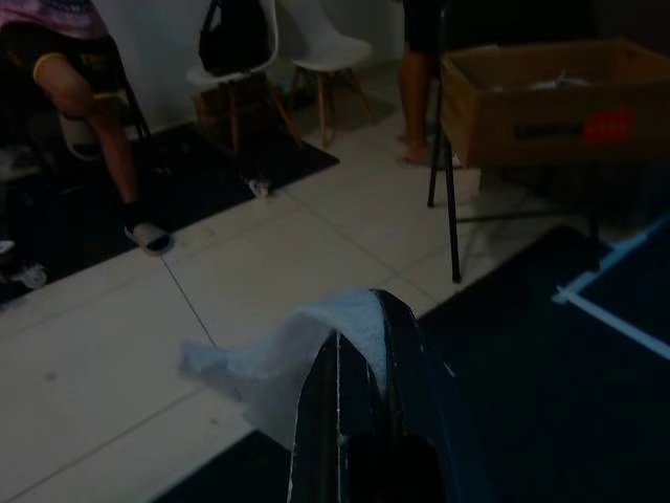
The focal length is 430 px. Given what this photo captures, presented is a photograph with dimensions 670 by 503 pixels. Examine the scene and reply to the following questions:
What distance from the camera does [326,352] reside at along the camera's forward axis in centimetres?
8.3

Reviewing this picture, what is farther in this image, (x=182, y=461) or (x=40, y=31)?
(x=40, y=31)

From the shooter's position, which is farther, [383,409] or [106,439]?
[106,439]

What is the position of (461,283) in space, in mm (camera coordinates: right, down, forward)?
(352, 106, 1200)

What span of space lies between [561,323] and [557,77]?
627 mm

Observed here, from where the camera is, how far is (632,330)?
100.6 cm

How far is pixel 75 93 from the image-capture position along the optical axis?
3.775ft

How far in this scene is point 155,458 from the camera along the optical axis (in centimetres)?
90.7

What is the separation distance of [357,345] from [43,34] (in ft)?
4.970

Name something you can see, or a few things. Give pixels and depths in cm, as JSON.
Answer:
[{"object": "box", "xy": [544, 100], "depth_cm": 85.3}, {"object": "white wrapper", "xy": [273, 356], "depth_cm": 11.3}]

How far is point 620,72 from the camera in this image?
3.495 feet

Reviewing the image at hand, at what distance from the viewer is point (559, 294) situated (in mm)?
1125

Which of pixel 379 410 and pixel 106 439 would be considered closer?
pixel 379 410

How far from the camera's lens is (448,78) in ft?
3.327

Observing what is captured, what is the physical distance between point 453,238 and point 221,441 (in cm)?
77.6

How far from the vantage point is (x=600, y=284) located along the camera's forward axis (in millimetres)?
1139

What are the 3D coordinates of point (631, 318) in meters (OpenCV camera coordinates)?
(0.722, 0.176, 1.039)
